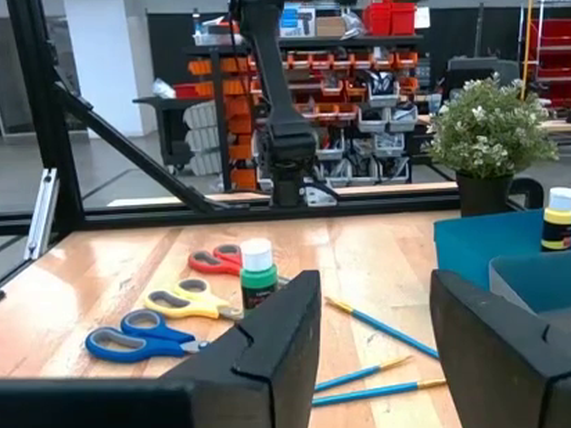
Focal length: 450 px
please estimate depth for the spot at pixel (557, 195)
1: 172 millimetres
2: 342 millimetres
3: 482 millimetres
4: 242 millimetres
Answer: 3
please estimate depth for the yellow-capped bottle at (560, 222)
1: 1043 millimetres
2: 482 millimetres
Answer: 2
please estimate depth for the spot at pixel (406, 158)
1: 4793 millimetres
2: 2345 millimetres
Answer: 2
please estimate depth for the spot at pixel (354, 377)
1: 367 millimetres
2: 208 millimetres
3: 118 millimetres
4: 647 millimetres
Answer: 1
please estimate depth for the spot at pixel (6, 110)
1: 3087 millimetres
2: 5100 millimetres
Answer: 2
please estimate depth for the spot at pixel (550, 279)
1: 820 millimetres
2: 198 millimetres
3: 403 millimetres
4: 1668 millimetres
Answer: 3
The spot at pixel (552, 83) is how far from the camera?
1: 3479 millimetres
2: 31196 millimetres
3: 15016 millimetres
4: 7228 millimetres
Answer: 1
